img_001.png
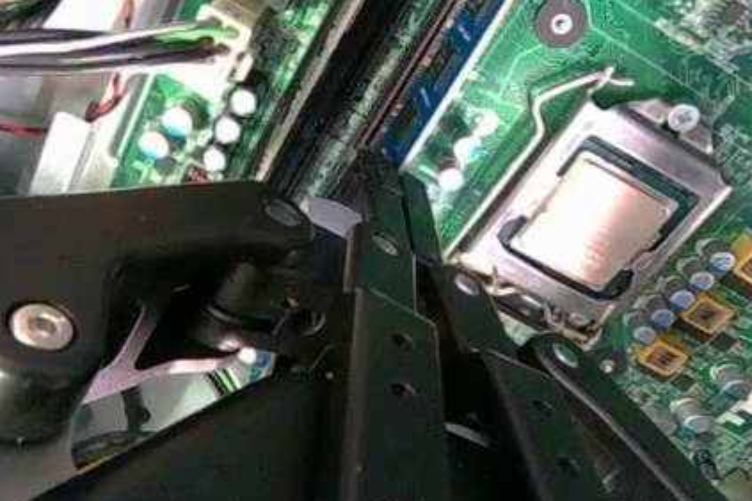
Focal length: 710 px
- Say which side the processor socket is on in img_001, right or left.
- Right
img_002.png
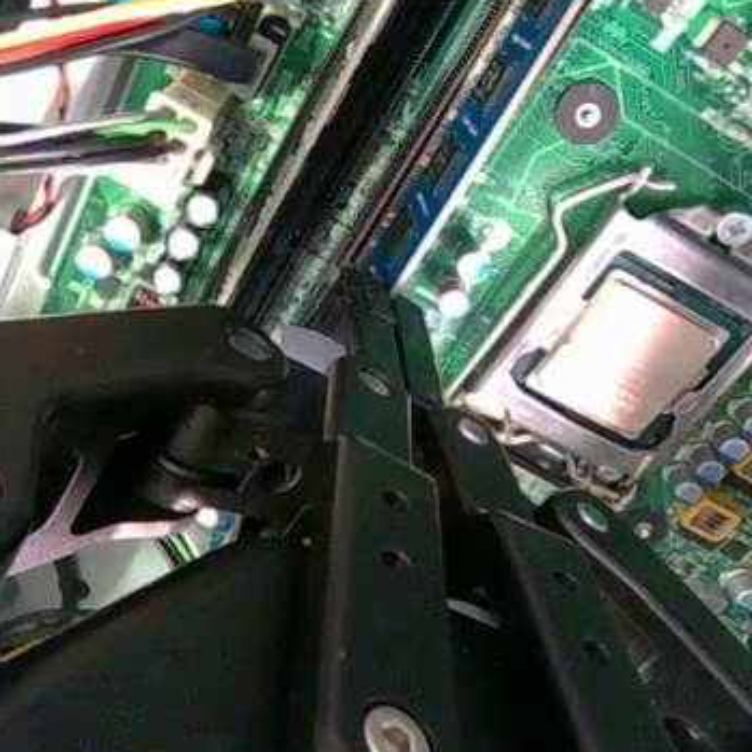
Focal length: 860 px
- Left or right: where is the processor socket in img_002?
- Right
